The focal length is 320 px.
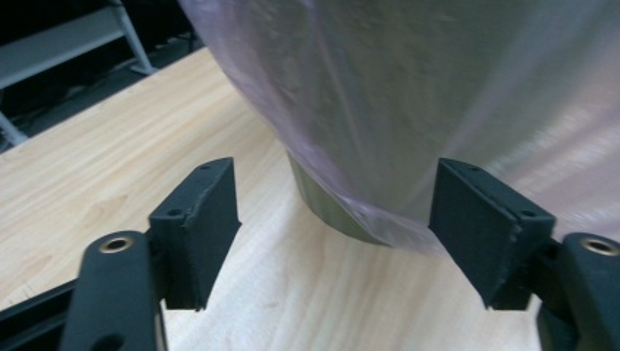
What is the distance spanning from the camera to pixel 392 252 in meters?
0.210

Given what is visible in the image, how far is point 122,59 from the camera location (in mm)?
1970

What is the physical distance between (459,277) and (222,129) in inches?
9.92

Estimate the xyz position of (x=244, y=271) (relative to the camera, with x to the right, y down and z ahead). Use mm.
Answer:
(-43, 63, 210)

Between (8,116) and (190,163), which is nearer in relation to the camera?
(190,163)

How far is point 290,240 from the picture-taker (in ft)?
0.734

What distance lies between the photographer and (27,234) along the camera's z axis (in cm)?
25.0

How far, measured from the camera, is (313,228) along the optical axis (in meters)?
0.229

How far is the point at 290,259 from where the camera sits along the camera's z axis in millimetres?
213

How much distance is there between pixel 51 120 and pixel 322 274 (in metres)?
1.967

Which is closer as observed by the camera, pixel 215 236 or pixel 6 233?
pixel 215 236

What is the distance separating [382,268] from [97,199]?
24.2 centimetres

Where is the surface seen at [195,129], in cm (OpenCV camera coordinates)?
(-12.1, -4.9, 33.3)

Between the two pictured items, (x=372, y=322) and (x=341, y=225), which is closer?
(x=372, y=322)

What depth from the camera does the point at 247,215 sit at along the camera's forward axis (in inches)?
9.59

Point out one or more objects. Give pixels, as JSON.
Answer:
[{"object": "hanging plastic liner", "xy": [408, 103]}]

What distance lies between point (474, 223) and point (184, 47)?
2.375 m

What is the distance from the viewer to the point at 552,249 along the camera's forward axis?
0.071 metres
